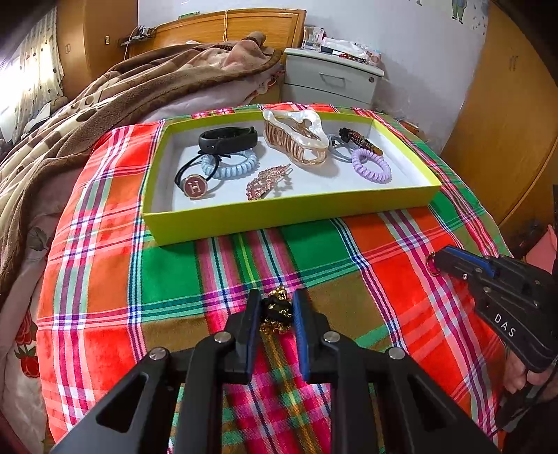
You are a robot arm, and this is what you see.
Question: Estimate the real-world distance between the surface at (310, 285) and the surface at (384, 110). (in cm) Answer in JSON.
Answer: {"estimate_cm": 116.3}

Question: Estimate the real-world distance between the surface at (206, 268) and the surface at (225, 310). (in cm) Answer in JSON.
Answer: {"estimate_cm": 3.3}

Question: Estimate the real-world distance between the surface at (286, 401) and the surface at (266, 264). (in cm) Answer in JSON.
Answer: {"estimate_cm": 8.9}

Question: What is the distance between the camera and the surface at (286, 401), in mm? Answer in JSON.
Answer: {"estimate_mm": 94}

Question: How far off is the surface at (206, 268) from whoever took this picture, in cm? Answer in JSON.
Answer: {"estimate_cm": 13.8}

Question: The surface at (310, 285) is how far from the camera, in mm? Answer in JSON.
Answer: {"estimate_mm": 138}

